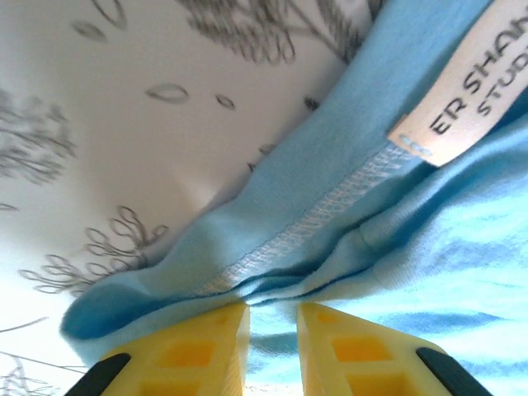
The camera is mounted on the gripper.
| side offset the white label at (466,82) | Right 0.034 m. |
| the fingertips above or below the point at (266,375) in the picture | Above. |
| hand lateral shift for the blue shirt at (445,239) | Right 0.040 m. |
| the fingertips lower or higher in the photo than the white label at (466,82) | Lower. |
